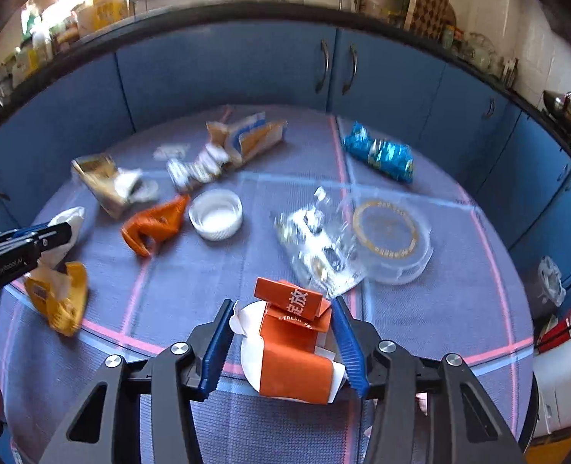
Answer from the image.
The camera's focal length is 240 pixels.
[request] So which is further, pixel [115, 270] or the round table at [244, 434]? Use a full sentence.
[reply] Of the pair pixel [115, 270] and the round table at [244, 434], the one farther out is pixel [115, 270].
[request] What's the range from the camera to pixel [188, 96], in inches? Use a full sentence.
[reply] Pixel [188, 96] has a depth from the camera of 12.4 inches.
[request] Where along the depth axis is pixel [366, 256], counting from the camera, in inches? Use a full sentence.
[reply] Seen from the camera, pixel [366, 256] lies at a depth of 6.5 inches.
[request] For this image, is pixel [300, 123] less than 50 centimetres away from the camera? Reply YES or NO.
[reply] YES
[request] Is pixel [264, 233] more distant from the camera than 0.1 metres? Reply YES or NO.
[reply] YES
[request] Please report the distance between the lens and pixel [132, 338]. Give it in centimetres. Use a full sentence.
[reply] Along the camera's viewing axis, pixel [132, 338] is 11.8 centimetres out.
